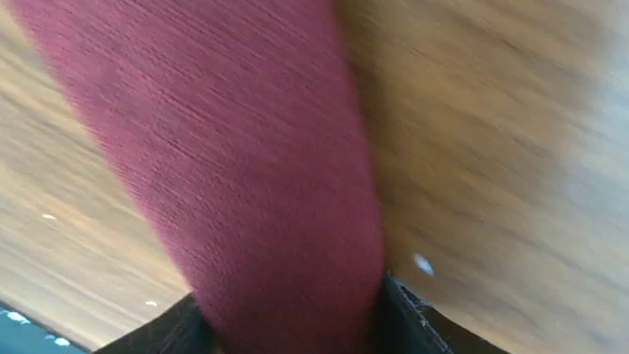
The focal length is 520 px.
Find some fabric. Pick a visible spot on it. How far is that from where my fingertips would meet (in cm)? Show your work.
Where the fingertips would meet: at (303, 288), depth ~ 14.9 cm
Fabric: at (180, 21), depth ~ 9.0 cm
Forward = object depth - fingertip depth = 9.0 - 14.9 = -5.9 cm
Right of the fingertips ~ -2.1 cm
Down from the fingertips ~ -5.4 cm
Straight-line distance = sqrt(forward**2 + right**2 + down**2) = sqrt((-5.9)**2 + (-2.1)**2 + (-5.4)**2) = 8.3 cm
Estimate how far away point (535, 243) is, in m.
0.126
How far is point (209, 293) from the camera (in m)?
0.121
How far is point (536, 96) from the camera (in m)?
0.102
